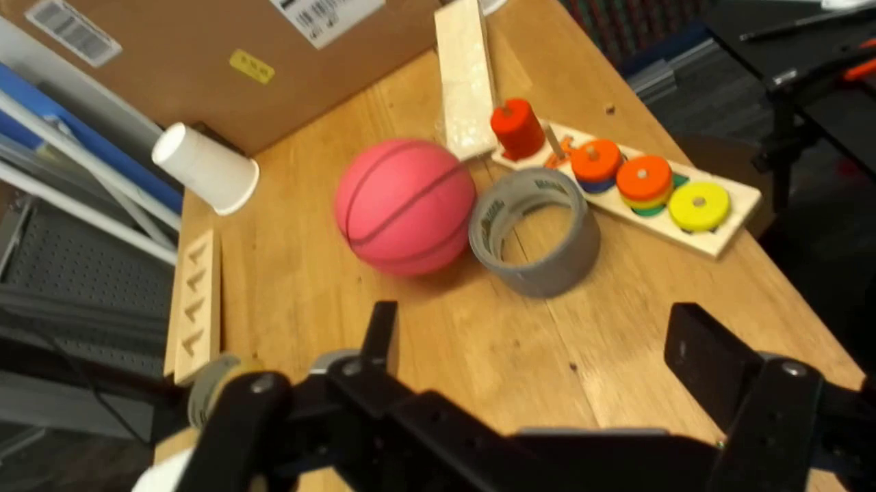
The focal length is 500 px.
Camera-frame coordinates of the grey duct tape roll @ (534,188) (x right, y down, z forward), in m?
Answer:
[0.076, -0.049, 0.406]
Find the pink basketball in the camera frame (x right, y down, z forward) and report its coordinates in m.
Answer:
[-0.025, -0.038, 0.366]
